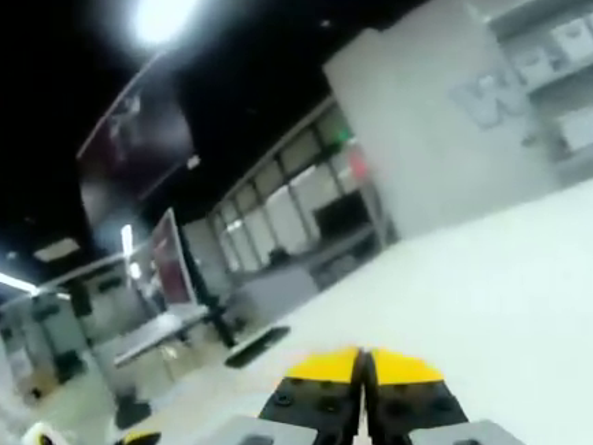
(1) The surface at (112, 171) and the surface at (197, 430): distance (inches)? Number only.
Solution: 27.7
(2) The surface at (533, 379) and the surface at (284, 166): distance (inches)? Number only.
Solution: 176.3
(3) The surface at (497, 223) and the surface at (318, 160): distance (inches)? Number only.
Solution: 136.9
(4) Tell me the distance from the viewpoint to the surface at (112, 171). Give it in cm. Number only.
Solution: 72.6
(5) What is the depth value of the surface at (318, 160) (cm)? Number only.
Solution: 406.4
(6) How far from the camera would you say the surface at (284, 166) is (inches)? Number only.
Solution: 177.4
